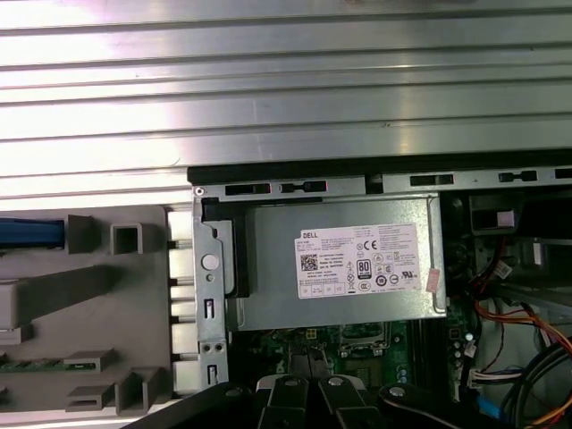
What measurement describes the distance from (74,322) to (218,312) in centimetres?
24.9

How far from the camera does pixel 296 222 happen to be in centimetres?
21.9

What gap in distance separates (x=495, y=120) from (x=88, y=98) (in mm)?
445

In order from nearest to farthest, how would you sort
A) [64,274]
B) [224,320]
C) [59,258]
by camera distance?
[224,320], [64,274], [59,258]

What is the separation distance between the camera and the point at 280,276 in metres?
0.218

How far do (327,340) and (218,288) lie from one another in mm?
191

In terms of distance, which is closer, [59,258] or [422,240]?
[422,240]

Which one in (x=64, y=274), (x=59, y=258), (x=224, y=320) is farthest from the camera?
(x=59, y=258)

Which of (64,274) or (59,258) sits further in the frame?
(59,258)

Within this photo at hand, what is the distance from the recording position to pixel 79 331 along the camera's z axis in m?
0.364

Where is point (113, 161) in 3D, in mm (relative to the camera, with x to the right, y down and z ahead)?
(-185, -61, 376)

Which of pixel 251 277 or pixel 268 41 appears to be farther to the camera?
pixel 268 41

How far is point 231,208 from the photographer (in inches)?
8.22

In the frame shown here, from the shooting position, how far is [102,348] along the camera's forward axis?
1.194ft

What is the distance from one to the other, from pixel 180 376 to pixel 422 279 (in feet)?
0.910

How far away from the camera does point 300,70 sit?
384mm

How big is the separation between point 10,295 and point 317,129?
0.302 metres

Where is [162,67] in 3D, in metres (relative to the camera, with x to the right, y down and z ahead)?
(-0.134, -0.164, 0.381)

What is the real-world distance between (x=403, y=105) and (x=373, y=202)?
0.214m

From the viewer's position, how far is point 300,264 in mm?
219

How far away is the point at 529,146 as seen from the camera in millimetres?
384

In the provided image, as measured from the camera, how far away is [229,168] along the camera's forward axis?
0.210 m

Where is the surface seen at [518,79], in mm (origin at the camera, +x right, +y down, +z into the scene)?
(259, -155, 388)
